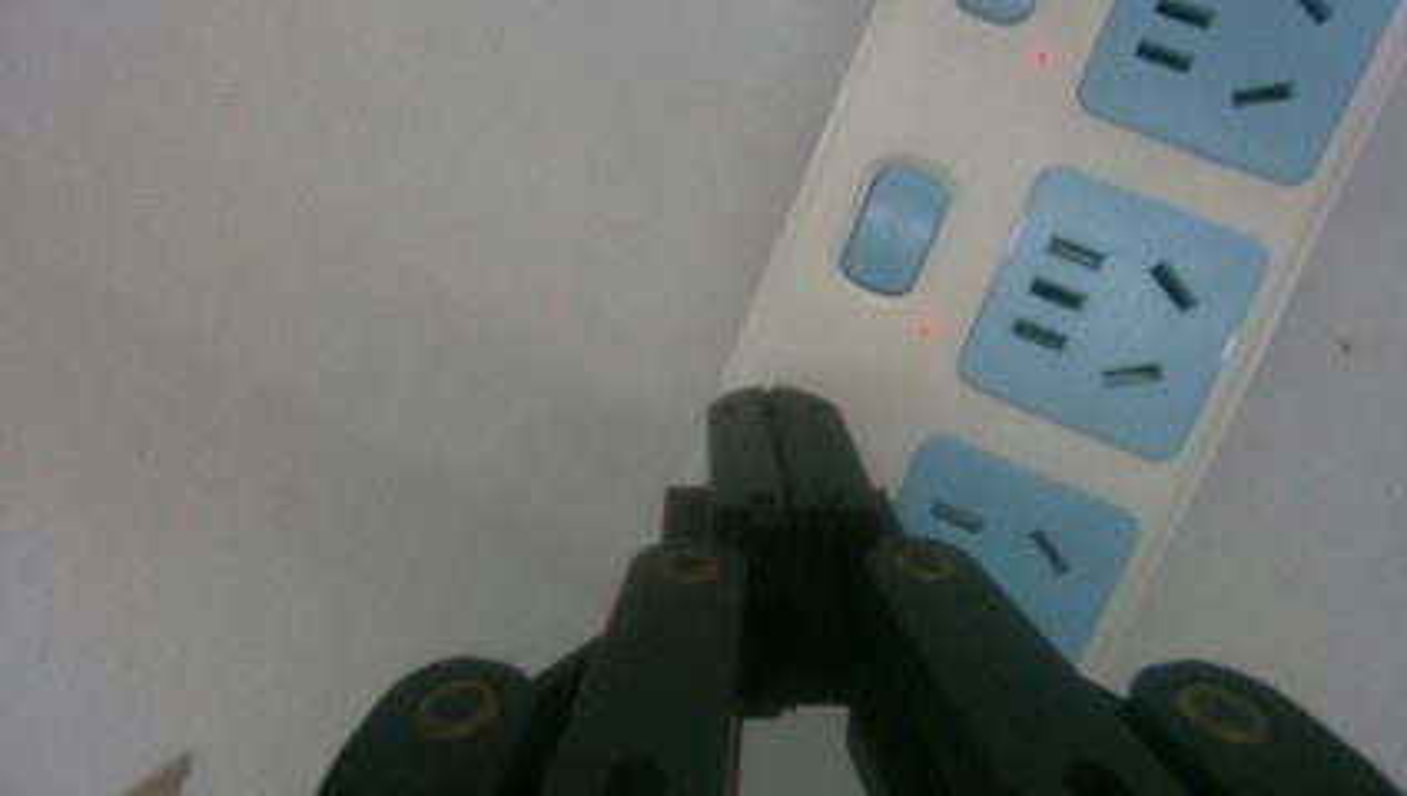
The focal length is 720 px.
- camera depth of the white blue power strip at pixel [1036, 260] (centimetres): 10
